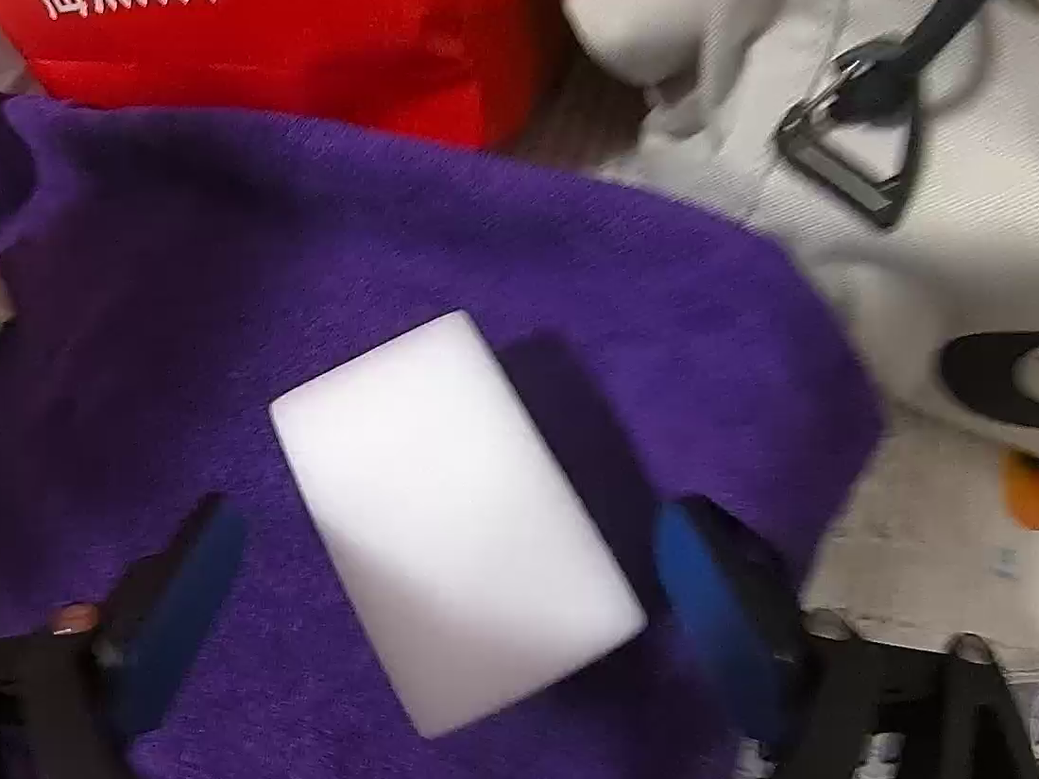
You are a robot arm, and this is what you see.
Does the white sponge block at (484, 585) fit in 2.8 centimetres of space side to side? No.
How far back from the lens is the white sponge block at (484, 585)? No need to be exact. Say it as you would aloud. Ten centimetres.
